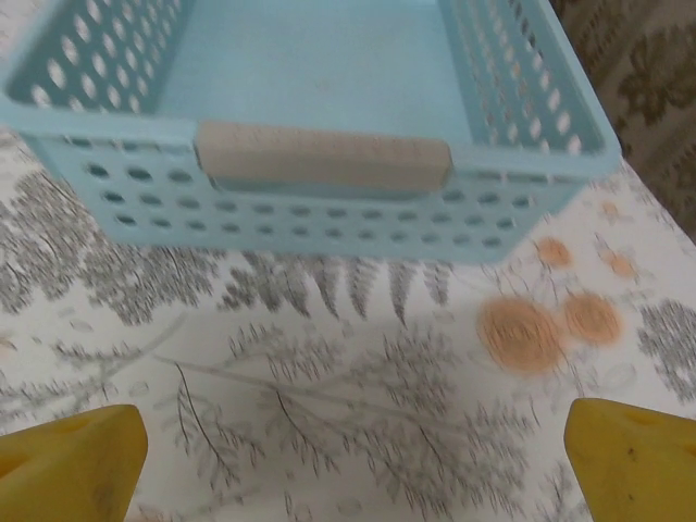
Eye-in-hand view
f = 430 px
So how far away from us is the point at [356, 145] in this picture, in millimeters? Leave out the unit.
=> 133
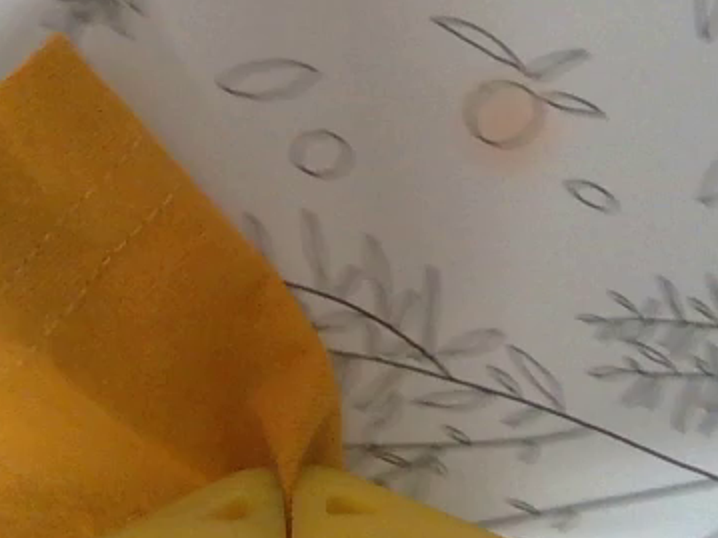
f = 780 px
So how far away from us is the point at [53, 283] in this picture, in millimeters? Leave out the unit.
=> 92
